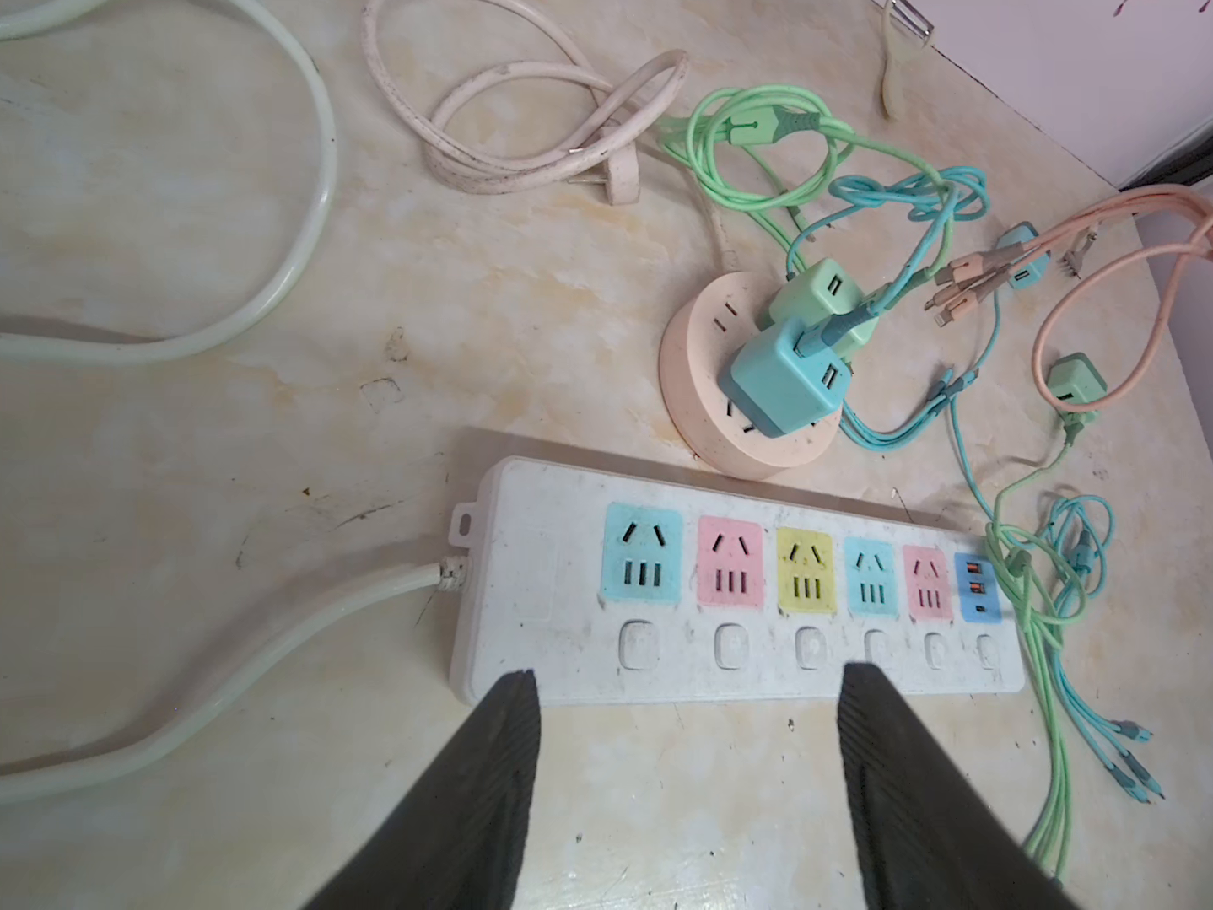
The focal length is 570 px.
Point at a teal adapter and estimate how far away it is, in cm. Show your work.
Position in the image: (786, 380)
Edge pixels: (771, 326), (816, 420)
Size in pixels = √((816 − 771)² + (420 − 326)²) = 104 px
Physical size ≈ 4.3 cm
Distance = focal length × physical size / size in pixels = 570 × 4.3 / 104 = 23.6 cm
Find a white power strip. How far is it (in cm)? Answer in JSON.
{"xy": [656, 591], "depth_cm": 22.2}
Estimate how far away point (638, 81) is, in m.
0.300
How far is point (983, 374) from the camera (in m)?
0.449
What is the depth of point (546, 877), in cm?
20.0
